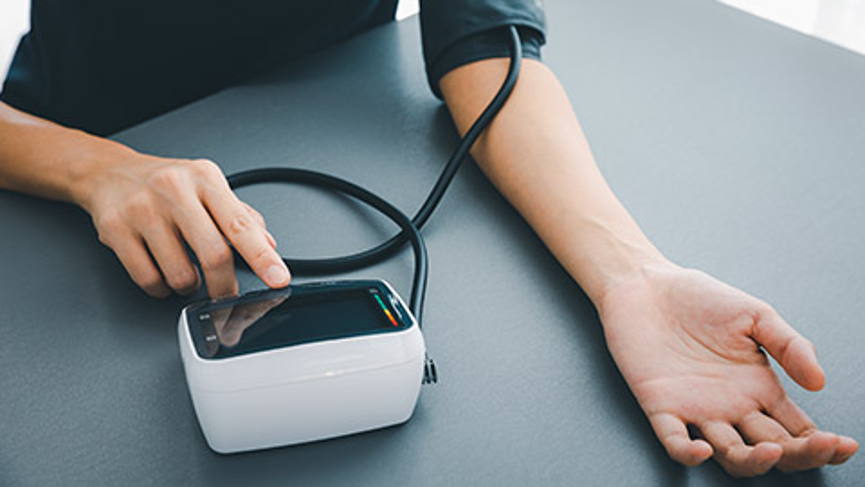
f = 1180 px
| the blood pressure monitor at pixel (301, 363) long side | 124 mm |
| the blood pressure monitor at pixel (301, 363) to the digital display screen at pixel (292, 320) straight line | 39 mm |
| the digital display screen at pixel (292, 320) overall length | 109 mm |
